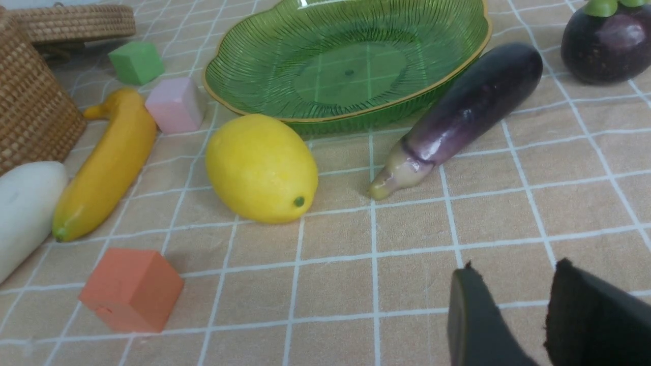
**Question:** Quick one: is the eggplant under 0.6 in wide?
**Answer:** no

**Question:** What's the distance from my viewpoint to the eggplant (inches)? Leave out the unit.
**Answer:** 11.8

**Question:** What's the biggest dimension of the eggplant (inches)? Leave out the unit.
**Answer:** 6.1

